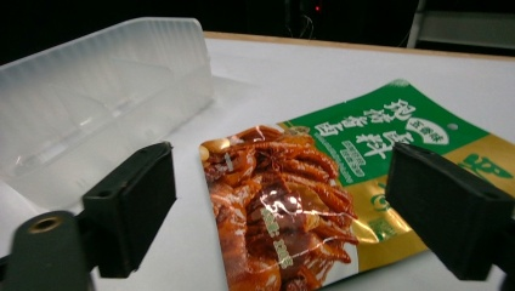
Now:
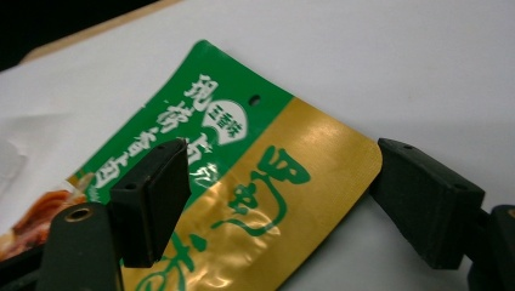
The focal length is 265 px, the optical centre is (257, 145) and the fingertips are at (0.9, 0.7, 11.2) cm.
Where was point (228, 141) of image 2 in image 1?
[432, 142]
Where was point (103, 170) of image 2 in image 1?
[323, 127]
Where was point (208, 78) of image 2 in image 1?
[406, 103]
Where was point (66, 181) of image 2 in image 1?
[275, 124]
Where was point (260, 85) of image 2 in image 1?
[456, 119]
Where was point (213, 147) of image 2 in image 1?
[418, 142]
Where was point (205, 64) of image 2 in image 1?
[403, 94]
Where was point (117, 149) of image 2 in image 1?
[327, 119]
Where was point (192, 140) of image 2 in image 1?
[399, 133]
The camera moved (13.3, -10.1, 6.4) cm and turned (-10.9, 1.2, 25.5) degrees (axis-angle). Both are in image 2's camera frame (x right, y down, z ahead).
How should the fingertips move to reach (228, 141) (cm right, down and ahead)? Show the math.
Match in image 1: (432, 142)
Lens distortion: small
With the camera's turn undone = (432, 142) rotated by (10.9, -1.2, -25.5) degrees = (402, 15)
Shift in x = 402 − 228 = 174 px
Pixels from centre = 402 − 257 = 145 px
Depth = (focal length × move right − pixels from centre × move ahead) / shift = (265 × 13.3 − 145 × 6.4) / 174 = (3524.5 − 928) / 174 = 2596.5 / 174 = 14.9 cm
Right of the camera = (x − centre x) × depth / focal length = (228 − 257) × 14.9 / 265 = -1.6 cm
Down from the camera = (y − centre y) × depth / focal length = (141 − 145) × 14.9 / 265 = -0.2 cm
From the fingertips = (right, down, depth) − fingertips = (-1.6, -0.2, 14.9) − (0.9, 0.7, 11.2) = (-2.5, -0.9, 3.7) cm
Between the fingers? no
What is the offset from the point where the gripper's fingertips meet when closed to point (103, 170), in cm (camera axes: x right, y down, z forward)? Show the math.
Match in image 1: (323, 127)
Lens distortion: small
With the camera's turn undone = (323, 127) rotated by (10.9, -1.2, -25.5) degrees = (294, 50)
Shift in x = 294 − 103 = 191 px
Pixels from centre = 294 − 257 = 37 px
Depth = (focal length × move right − pixels from centre × move ahead) / shift = (265 × 13.3 − 37 × 6.4) / 191 = (3524.5 − 236.8) / 191 = 3287.7 / 191 = 17.2 cm
Right of the camera = (x − centre x) × depth / focal length = (103 − 257) × 17.2 / 265 = -10.0 cm
Down from the camera = (y − centre y) × depth / focal length = (170 − 145) × 17.2 / 265 = 1.6 cm
From the fingertips = (right, down, depth) − fingertips = (-10.0, 1.6, 17.2) − (0.9, 0.7, 11.2) = (-10.9, 0.9, 6.0) cm
Between the fingers? no
